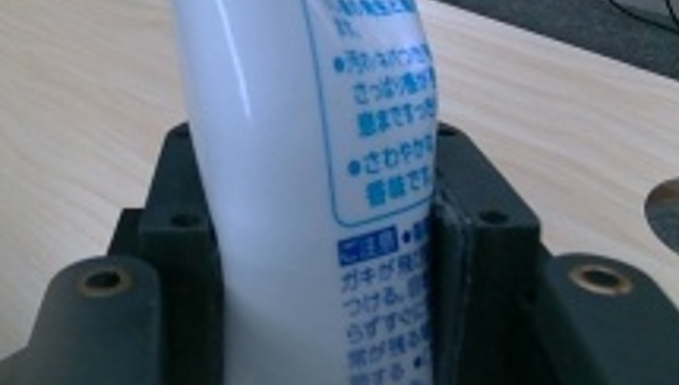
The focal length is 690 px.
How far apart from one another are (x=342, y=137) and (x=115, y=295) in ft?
0.100

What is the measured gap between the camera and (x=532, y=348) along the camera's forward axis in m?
0.082

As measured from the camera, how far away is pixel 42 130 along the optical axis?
371mm

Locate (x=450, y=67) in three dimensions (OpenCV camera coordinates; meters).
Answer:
(0.061, -0.070, 0.392)

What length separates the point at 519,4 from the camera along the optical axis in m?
1.492

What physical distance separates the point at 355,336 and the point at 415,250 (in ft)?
0.042

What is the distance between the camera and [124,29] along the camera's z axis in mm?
428

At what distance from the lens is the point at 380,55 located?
8.3 centimetres

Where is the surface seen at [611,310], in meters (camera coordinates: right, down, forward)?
(0.026, 0.011, 0.073)

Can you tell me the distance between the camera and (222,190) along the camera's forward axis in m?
0.080

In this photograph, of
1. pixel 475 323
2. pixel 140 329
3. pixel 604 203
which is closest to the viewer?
pixel 140 329

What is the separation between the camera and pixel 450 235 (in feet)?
0.280

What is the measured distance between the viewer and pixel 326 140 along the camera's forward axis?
79 millimetres

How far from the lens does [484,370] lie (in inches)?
3.45

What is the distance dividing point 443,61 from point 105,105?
0.195 m

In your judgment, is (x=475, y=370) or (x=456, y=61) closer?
(x=475, y=370)

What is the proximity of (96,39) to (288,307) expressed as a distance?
0.389 m

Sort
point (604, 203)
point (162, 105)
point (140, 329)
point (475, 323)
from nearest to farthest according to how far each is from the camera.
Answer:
point (140, 329) < point (475, 323) < point (604, 203) < point (162, 105)

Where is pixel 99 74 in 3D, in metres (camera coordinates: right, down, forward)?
(-0.146, -0.072, 0.400)

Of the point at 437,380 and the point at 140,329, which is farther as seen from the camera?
the point at 437,380

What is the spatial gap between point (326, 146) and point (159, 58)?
0.355 metres

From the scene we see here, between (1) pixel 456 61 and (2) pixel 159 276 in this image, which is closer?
(2) pixel 159 276
